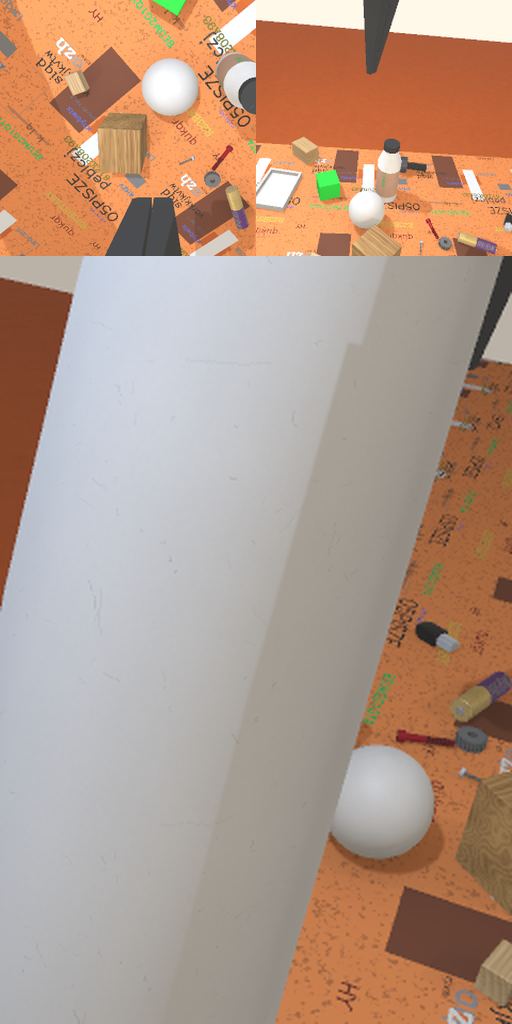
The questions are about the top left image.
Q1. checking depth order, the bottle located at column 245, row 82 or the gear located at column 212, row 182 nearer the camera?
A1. Between the bottle located at column 245, row 82 and the gear located at column 212, row 182, the one closer to the camera is the bottle.

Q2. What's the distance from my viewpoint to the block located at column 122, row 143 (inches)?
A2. The estimated depth of the block located at column 122, row 143 from the camera is 14.2 inches.

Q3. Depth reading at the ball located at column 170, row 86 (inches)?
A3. The distance between the lens and the ball located at column 170, row 86 is 12.8 inches.

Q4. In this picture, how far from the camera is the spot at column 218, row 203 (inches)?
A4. Seen from the camera, the spot at column 218, row 203 lies at a depth of 17.3 inches.

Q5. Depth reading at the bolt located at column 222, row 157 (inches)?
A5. In this image, the depth of the bolt located at column 222, row 157 is roughly 15.9 inches.

